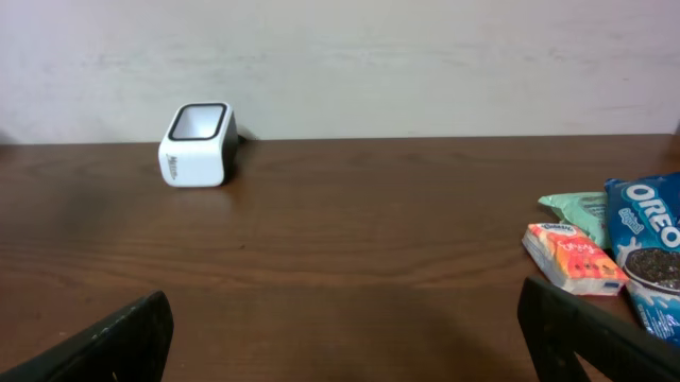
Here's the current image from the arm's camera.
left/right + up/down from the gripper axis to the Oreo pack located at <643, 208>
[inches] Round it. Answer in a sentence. Aligning the claw with the Oreo pack located at <643, 208> in the gripper's own frame takes 12 inches to the right and 3 inches down.
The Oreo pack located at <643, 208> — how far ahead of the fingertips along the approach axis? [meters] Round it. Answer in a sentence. The fingertips would come level with the Oreo pack located at <643, 208> after a forward move of 0.22 meters.
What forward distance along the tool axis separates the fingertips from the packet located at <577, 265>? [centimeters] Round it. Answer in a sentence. The approach depth from the fingertips to the packet located at <577, 265> is about 17 centimeters.
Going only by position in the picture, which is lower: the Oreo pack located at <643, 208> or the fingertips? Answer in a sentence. In the picture, the fingertips appear lower than the Oreo pack located at <643, 208>.
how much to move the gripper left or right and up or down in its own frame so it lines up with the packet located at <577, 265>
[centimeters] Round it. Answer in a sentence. To line the gripper up with the packet located at <577, 265> in its own frame, it should move 21 centimeters to the right and 11 centimeters down.
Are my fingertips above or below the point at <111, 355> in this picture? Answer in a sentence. The fingertips appear above the point at <111, 355> in the picture.
